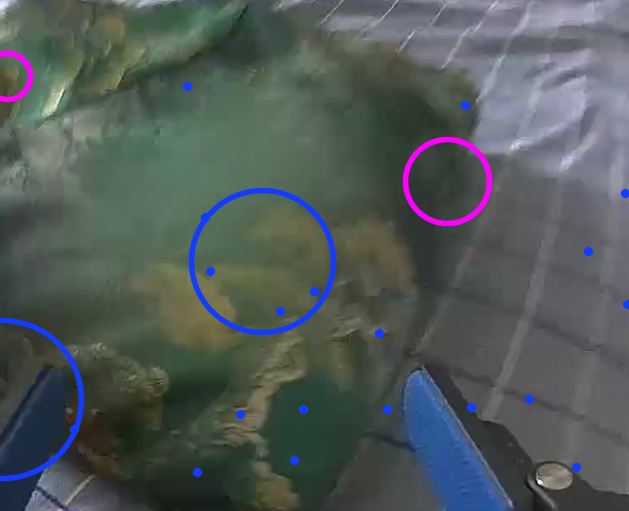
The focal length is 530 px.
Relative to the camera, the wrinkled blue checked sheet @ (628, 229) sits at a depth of 34.4cm.
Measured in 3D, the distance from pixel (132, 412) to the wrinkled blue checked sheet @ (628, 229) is 35.5cm.
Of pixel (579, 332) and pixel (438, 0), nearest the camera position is pixel (579, 332).
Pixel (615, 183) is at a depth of 39.6cm.
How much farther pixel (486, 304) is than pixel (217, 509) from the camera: 12.2cm.
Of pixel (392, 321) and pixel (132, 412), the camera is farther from pixel (392, 321).
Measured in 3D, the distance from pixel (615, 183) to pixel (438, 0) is 36.9cm.
